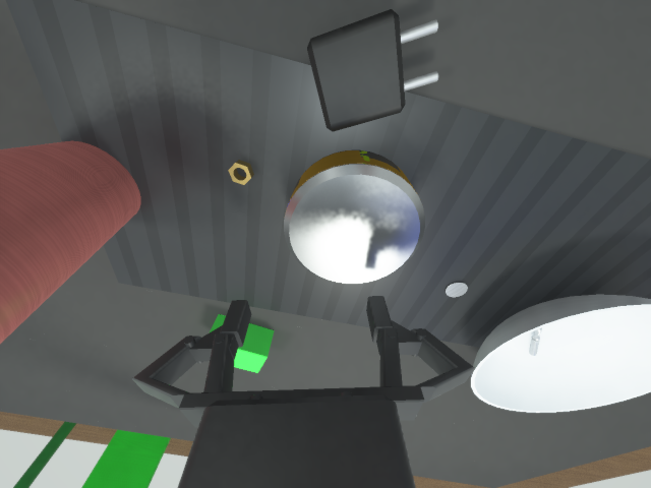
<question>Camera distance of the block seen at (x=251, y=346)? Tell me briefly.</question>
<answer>Approximately 0.239 m.</answer>
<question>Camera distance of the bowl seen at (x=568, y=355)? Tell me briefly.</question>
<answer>Approximately 0.252 m.</answer>
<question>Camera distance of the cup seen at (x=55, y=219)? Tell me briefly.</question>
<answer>Approximately 0.115 m.</answer>
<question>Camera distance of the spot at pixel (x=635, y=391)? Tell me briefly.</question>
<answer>Approximately 0.224 m.</answer>
